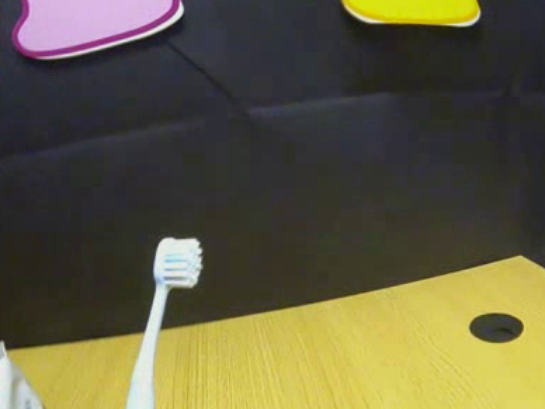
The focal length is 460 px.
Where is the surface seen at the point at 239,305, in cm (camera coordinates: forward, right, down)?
(47.5, -3.3, 12.1)

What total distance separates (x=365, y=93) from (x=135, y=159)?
23.4 centimetres

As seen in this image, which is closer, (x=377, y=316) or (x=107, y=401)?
(x=107, y=401)

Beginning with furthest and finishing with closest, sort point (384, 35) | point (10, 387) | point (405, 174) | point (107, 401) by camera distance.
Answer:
point (405, 174) → point (384, 35) → point (107, 401) → point (10, 387)

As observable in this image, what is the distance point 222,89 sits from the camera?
391mm

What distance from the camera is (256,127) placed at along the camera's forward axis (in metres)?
0.41

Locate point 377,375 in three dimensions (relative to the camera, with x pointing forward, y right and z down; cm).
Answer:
(32.5, 9.3, 13.7)

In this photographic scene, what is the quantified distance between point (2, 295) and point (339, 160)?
1.283 feet

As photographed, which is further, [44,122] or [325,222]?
[325,222]

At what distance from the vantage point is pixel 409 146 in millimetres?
448

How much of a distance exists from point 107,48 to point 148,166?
12.6 cm

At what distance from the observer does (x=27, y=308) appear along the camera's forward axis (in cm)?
42.7

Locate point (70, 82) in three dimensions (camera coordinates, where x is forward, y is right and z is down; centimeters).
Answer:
(35.4, -16.3, -12.6)

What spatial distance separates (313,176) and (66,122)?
23.4 centimetres

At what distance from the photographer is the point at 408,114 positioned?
438 mm

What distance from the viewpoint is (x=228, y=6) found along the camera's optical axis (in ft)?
1.22

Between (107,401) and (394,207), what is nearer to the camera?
(107,401)

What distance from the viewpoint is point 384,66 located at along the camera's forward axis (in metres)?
0.42

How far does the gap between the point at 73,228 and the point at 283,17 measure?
1.006 ft

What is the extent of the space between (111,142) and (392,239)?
306mm

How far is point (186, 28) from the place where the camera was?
36.7cm

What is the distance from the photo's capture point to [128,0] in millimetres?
347

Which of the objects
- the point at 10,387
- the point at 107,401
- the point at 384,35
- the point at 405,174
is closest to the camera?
the point at 10,387
